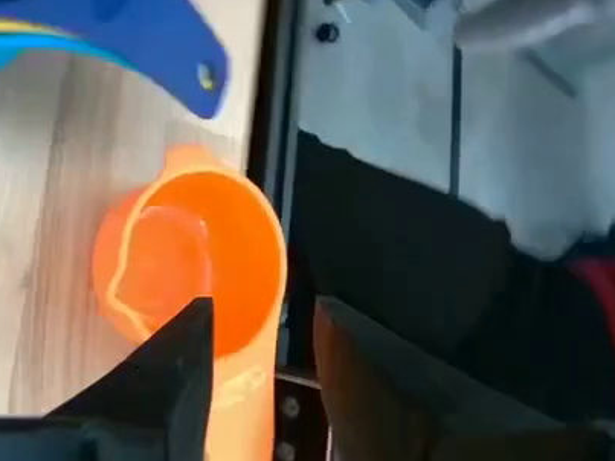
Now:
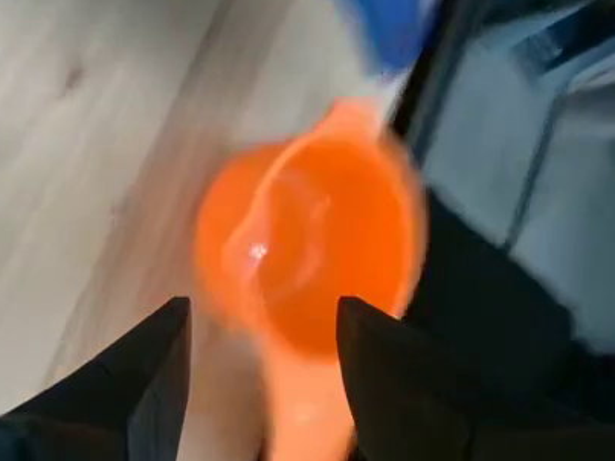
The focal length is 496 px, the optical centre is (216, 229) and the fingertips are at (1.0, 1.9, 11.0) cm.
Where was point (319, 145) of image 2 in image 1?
[175, 182]
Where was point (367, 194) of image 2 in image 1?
[232, 206]
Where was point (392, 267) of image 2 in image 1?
[272, 258]
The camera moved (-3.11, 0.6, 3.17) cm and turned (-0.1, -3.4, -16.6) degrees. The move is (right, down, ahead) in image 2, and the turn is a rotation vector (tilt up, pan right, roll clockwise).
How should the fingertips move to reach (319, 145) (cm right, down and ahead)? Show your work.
Match in image 1: (175, 182)
Lens distortion: small
Without the rotation = (175, 182) rotated by (0.1, 3.4, 16.6) degrees = (219, 176)
Disparity in x = 219 - 319 = -100 px
Pixels from centre = 219 - 216 = 3 px
Depth = (focal length * move right - pixels from centre * move ahead) / disparity = (496 * (-3.11) - 3 * 3.17) / (-100) = (-1542.56 - 9.51) / (-100) = -1552.07 / (-100) = 15.5 cm
Right of the camera = (x - centre x) * depth / focal length = (319 - 216) * 15.5 / 496 = 3.2 cm
Down from the camera = (y - centre y) * depth / focal length = (145 - 229) * 15.5 / 496 = -2.6 cm
From the fingertips = (right, down, depth) - fingertips = (3.2, -2.6, 15.5) - (1.0, 1.9, 11.0) = (2.2, -4.5, 4.5) cm
Between the fingers? no
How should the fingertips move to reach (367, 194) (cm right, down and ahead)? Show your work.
Match in image 1: (232, 206)
Lens distortion: small
Without the rotation = (232, 206) rotated by (0.1, 3.4, 16.6) degrees = (267, 215)
Disparity in x = 267 - 367 = -100 px
Pixels from centre = 267 - 216 = 51 px
Depth = (focal length * move right - pixels from centre * move ahead) / disparity = (496 * (-3.11) - 51 * 3.17) / (-100) = (-1542.56 - 161.67) / (-100) = -1704.23 / (-100) = 17.0 cm
Right of the camera = (x - centre x) * depth / focal length = (367 - 216) * 17.0 / 496 = 5.2 cm
Down from the camera = (y - centre y) * depth / focal length = (194 - 229) * 17.0 / 496 = -1.2 cm
From the fingertips = (right, down, depth) - fingertips = (5.2, -1.2, 17.0) - (1.0, 1.9, 11.0) = (4.2, -3.1, 6.0) cm
Between the fingers? no
